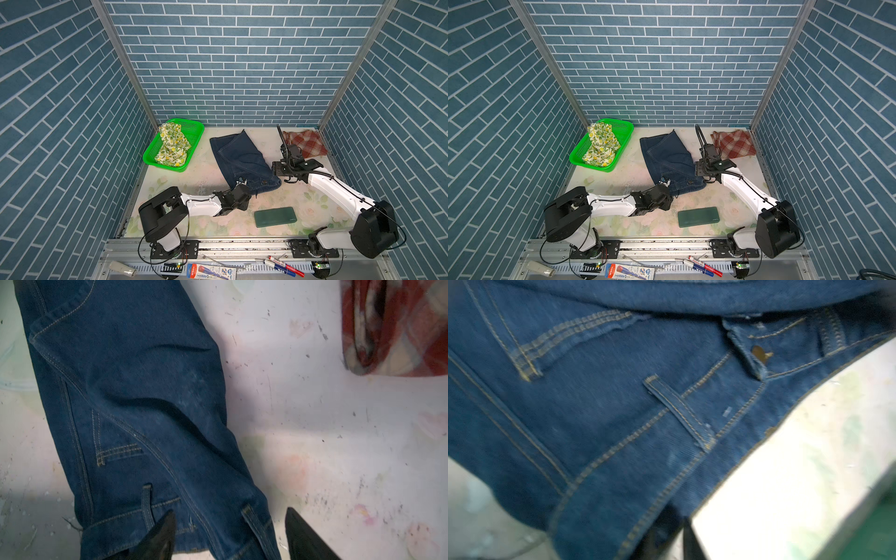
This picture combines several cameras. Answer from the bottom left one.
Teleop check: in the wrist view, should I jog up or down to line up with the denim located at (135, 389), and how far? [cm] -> You need 3.9 cm up.
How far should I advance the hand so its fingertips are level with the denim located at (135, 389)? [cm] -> I'd say 12.6 cm.
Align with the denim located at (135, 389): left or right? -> Confirmed: left.
